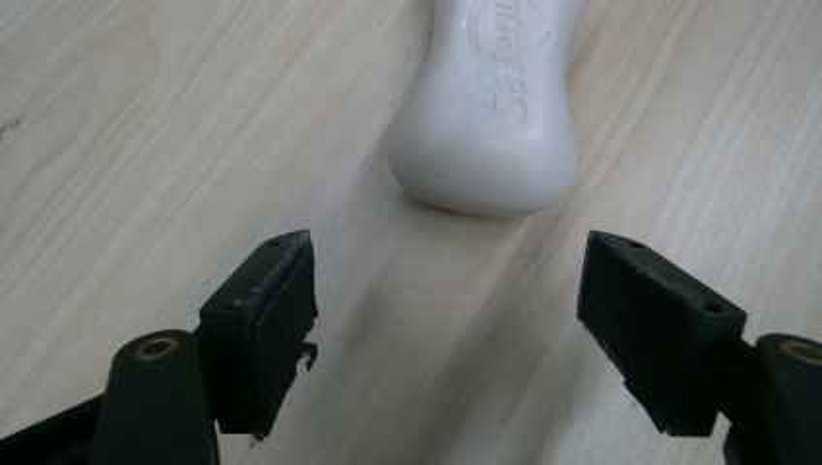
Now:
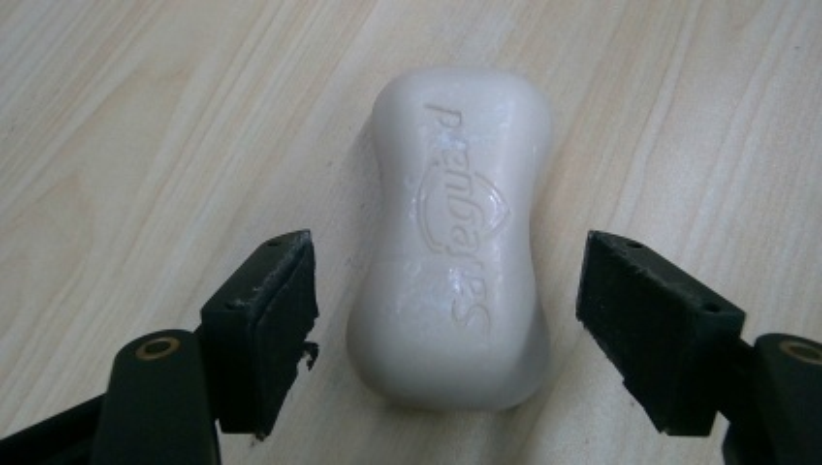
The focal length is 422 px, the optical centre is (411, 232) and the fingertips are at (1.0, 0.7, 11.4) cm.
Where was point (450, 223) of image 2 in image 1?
[497, 34]
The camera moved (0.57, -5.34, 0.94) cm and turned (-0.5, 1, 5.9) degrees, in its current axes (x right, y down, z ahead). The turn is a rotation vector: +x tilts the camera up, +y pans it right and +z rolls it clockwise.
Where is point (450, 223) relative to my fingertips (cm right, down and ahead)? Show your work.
Same point in image 1: (497, 34)
Lens distortion: small
With the camera's turn undone = (497, 34) rotated by (0.5, -1, -5.9) degrees = (469, 23)
Shift in y = 23 − 223 = -200 px
Pixels from centre = 23 − 232 = -209 px
Depth = (focal length × move down − pixels from centre × move ahead) / shift = (422 × (-5.34) − (-209) × 0.94) / (-200) = (-2253.48 − (-196.46)) / (-200) = -2057.02 / (-200) = 10.3 cm
Right of the camera = (x − centre x) × depth / focal length = (450 − 411) × 10.3 / 422 = 1.0 cm
Down from the camera = (y − centre y) × depth / focal length = (223 − 232) × 10.3 / 422 = -0.2 cm
From the fingertips = (right, down, depth) − fingertips = (1.0, -0.2, 10.3) − (1.0, 0.7, 11.4) = (0.0, -0.9, -1.1) cm
Between the fingers? maybe
